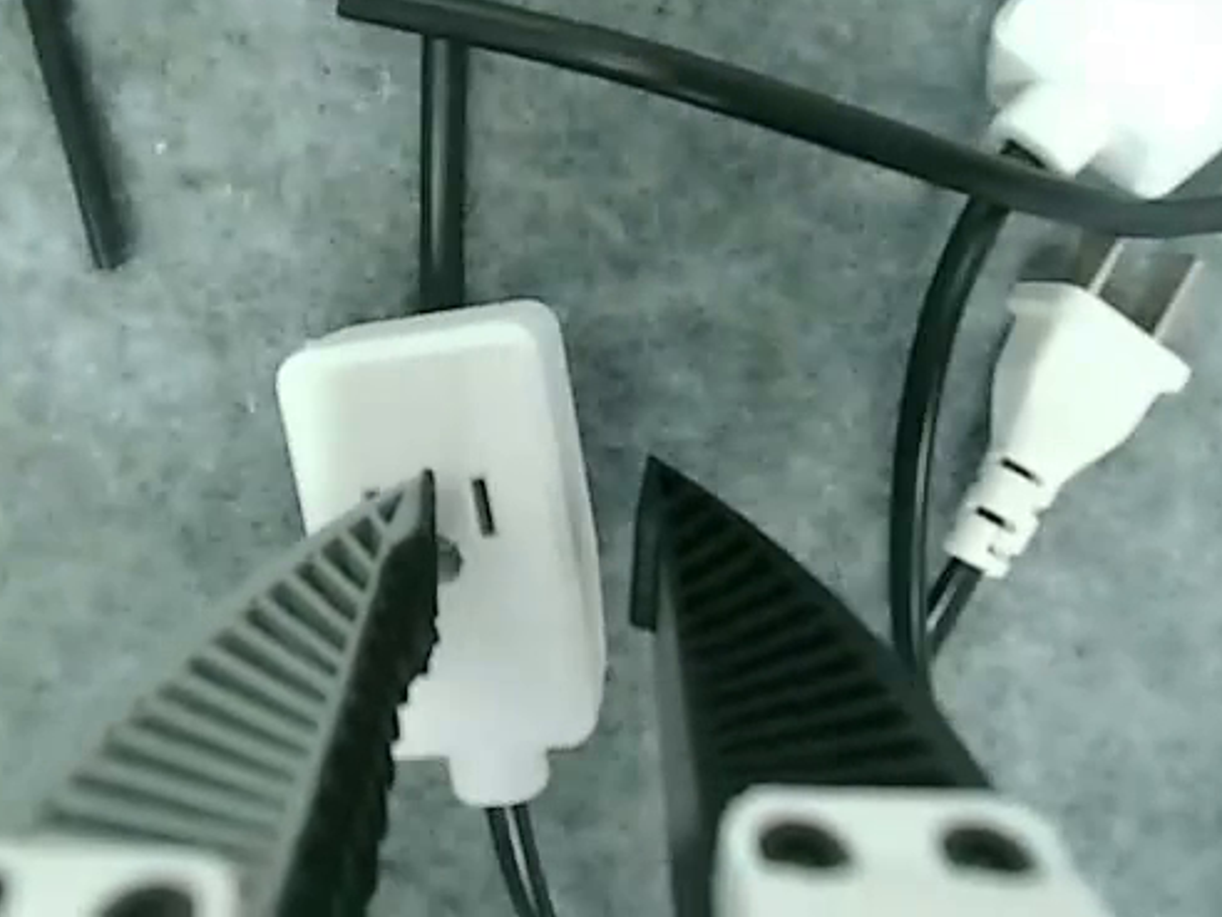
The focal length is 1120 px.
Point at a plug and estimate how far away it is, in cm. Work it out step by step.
Location: (463, 396)
Endpoints: (411, 319), (502, 802)
Apparent span = sqrt((502 - 411)^2 + (802 - 319)^2) = 491 px
True span ≈ 5.6 cm
Distance from the camera = focal length * true span / apparent span = 1120 * 5.6 / 491 = 12.8 cm
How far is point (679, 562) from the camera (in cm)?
10.9
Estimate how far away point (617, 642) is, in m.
0.15
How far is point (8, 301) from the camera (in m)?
0.13
